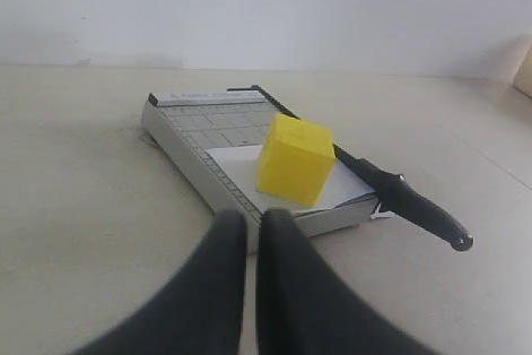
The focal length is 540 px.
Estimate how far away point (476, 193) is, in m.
0.77
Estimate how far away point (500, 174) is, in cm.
85.8
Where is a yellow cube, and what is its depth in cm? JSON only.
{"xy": [298, 152], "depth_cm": 51.0}
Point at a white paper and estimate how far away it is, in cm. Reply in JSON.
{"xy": [237, 161], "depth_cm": 56.4}
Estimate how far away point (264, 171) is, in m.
0.52
